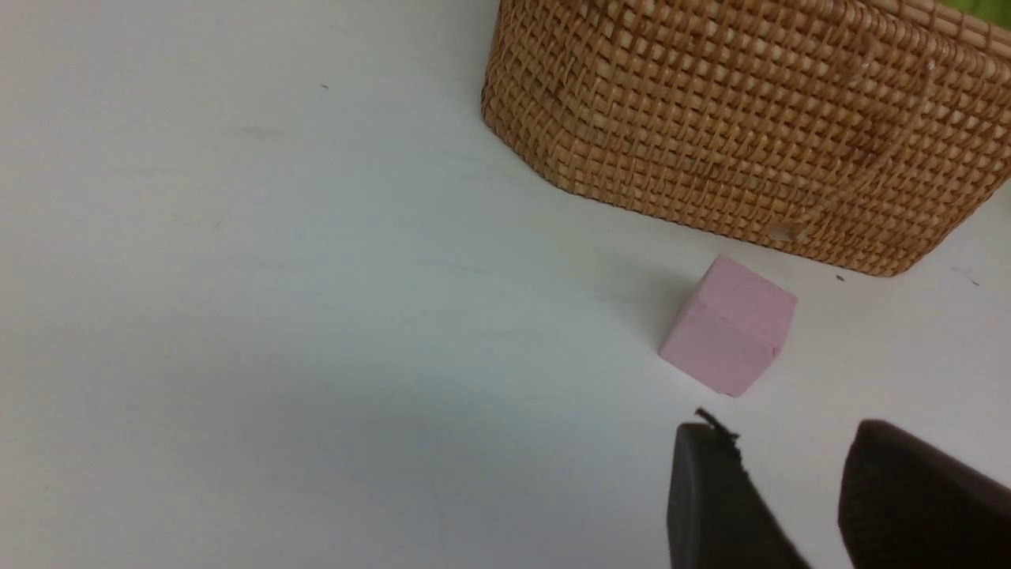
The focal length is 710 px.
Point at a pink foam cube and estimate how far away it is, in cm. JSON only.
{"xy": [724, 342], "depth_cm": 25.8}
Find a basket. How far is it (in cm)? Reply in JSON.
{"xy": [784, 123], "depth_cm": 30.2}
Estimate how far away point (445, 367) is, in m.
0.24
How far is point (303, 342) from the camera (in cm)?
23.1
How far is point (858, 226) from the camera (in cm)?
34.2
